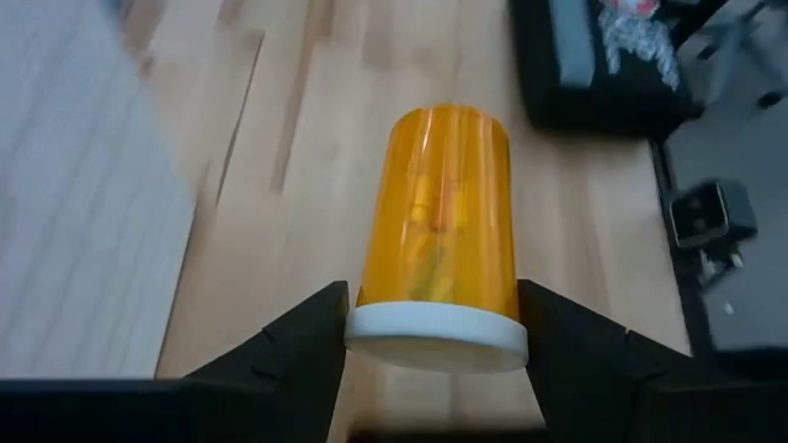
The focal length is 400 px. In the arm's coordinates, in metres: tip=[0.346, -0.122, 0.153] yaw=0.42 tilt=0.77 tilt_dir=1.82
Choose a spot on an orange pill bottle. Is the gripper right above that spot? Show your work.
Orange pill bottle: at (436, 234)
Going straight down, the gripper lands at: (434, 294)
Offset right in the image: about -0.006 m
Offset up in the image: about 0.007 m
Image right, in the arm's axes = (cos(yaw), sin(yaw)) = (cos(0.42), sin(0.42)) = (0.913, 0.408)
Image up, in the arm's axes = (-sin(yaw), cos(yaw)) = (-0.408, 0.913)
Move = offset right * image right + offset up * image up = -0.006 * (0.913, 0.408) + 0.007 * (-0.408, 0.913) = (-0.008, 0.004) m
Target = tip + move = (0.346, -0.122) + (-0.008, 0.004) = (0.338, -0.118) m
Length of the move = sqrt((-0.008)^2 + 0.004^2) = 0.009 m
Lined up (within 0.02 m)? 0.009 < 0.02, so yes
